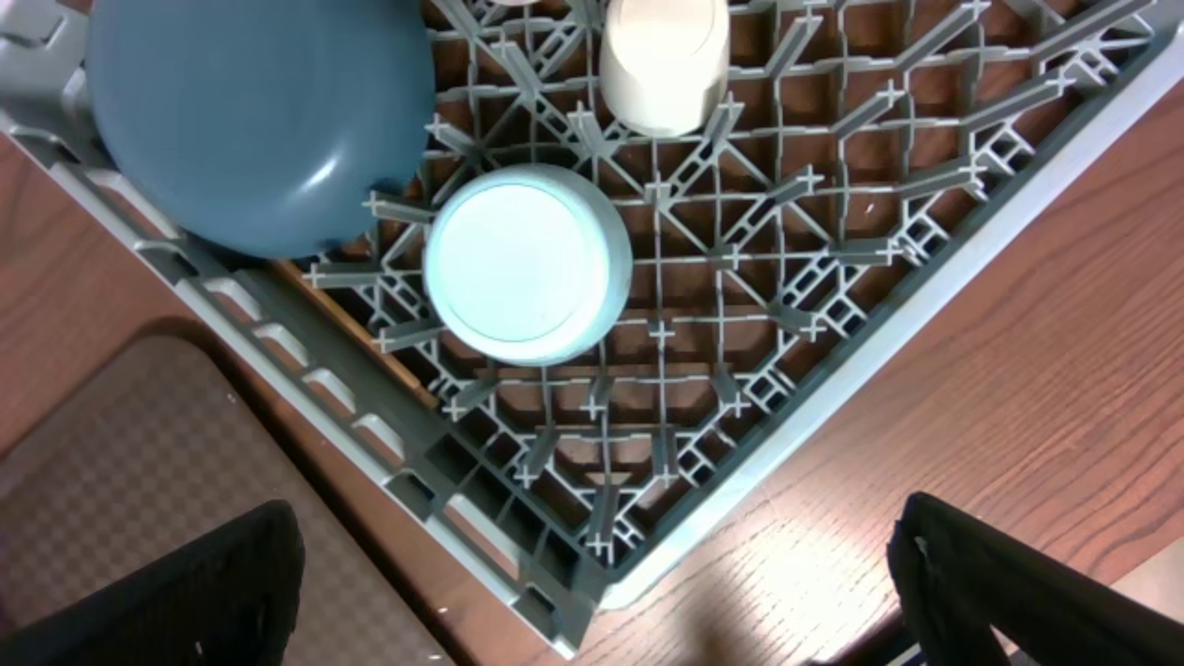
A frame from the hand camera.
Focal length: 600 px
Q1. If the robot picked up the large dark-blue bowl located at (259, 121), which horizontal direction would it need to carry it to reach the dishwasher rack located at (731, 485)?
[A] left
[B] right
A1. B

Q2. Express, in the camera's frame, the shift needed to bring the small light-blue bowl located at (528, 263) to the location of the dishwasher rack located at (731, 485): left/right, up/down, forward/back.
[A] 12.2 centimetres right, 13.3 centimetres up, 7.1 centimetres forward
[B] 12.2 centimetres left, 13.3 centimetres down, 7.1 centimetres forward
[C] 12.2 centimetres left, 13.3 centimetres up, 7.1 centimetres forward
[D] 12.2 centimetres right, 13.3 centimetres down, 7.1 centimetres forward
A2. D

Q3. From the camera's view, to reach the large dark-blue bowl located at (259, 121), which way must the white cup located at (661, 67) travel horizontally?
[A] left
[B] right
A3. A

